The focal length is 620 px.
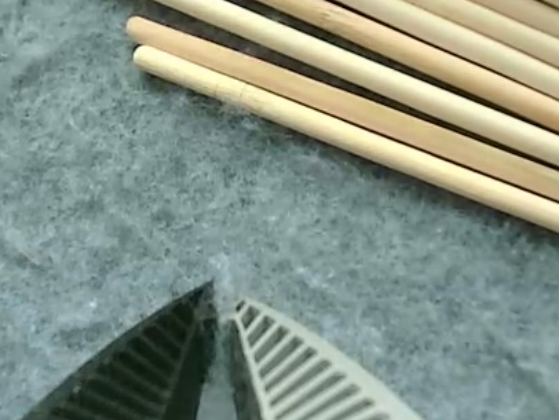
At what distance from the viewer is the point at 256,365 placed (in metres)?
0.101

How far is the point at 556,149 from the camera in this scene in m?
0.130

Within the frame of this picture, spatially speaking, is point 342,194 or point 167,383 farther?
point 342,194

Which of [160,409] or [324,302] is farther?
[324,302]

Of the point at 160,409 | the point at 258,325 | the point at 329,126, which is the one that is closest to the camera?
the point at 160,409

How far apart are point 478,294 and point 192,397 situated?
0.065 metres

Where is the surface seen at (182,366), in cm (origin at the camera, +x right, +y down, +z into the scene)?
(-1.6, 2.5, 10.0)

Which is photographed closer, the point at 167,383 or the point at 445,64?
the point at 167,383

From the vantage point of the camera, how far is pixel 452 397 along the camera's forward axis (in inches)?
5.21

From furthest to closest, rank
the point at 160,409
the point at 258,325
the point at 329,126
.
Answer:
1. the point at 329,126
2. the point at 258,325
3. the point at 160,409

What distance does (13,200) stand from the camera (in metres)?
0.141

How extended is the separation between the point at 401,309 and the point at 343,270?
1.5 centimetres

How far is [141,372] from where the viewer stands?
9.7 cm

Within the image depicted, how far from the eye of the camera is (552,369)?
0.132m

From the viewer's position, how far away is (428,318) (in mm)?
134

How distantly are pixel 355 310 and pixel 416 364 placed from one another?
17mm

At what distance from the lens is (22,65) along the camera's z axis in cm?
14.3

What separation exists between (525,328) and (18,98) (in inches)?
4.85

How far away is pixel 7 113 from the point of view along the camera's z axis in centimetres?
14.2

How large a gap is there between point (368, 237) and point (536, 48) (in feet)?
0.172

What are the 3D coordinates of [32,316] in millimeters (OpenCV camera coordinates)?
(-56, 24, 138)

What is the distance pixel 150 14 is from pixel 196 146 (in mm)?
33

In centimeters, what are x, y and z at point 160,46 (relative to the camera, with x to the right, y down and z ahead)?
(-2.7, -3.7, 13.8)
